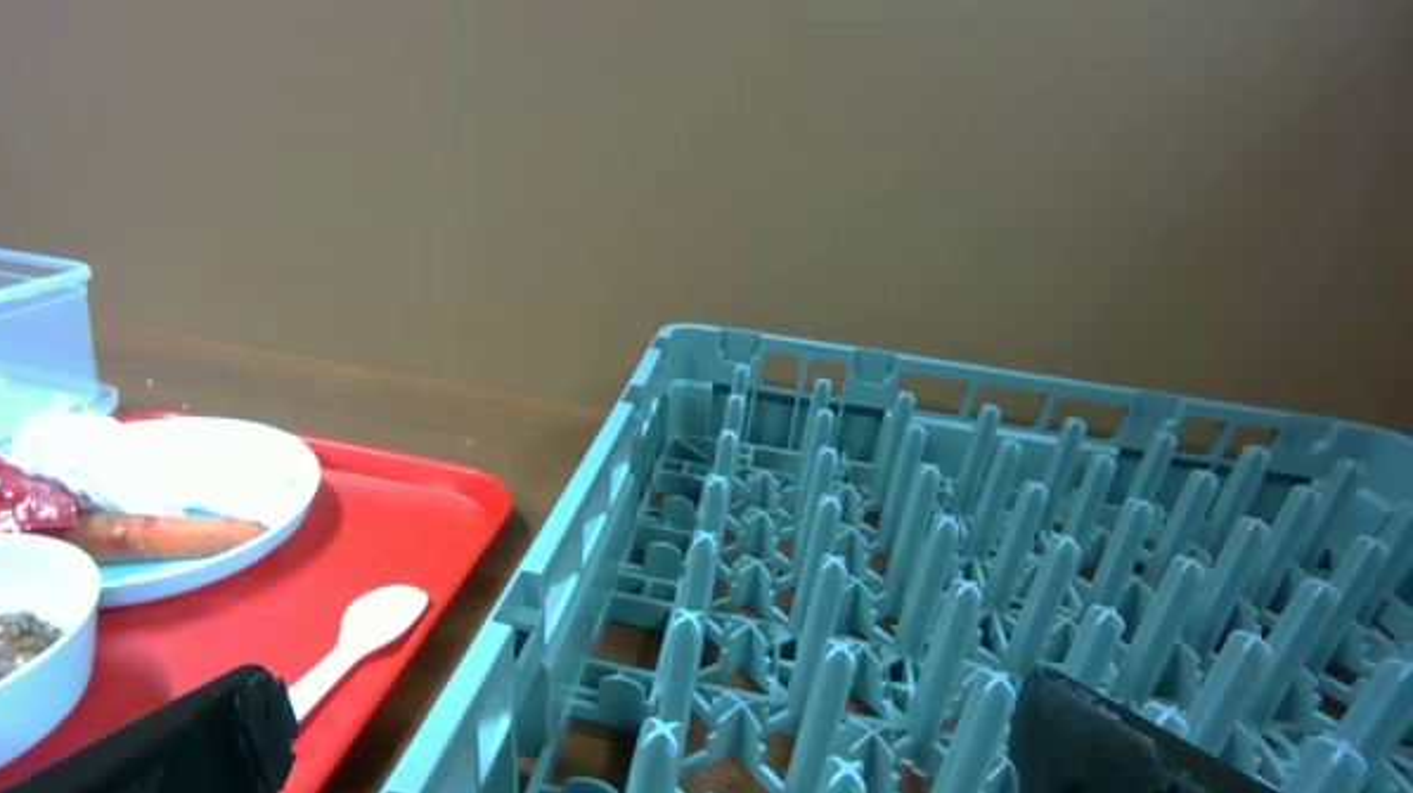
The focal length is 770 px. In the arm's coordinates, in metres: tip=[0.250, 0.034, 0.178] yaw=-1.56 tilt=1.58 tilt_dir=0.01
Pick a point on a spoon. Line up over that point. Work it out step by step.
Spoon: pixel (379, 616)
Going straight down, the gripper lands: below the image
Gap right in the image ≈ -0.114 m
Gap up in the image ≈ 0.232 m
Image right, in the arm's axes = (cos(yaw), sin(yaw)) = (cos(-1.56), sin(-1.56)) = (0.011, -1.000)
Image up, in the arm's axes = (-sin(yaw), cos(yaw)) = (1.000, 0.011)
Move = gap right × image right + gap up × image up = -0.114 × (0.011, -1.000) + 0.232 × (1.000, 0.011) = (0.231, 0.117) m
Goal = tip + move = (0.250, 0.034) + (0.231, 0.117) = (0.481, 0.151) m
Length of the move = √(0.231² + 0.117²) = 0.259 m
Lined up already (within 0.02 m)? 0.259 ≥ 0.02, so no
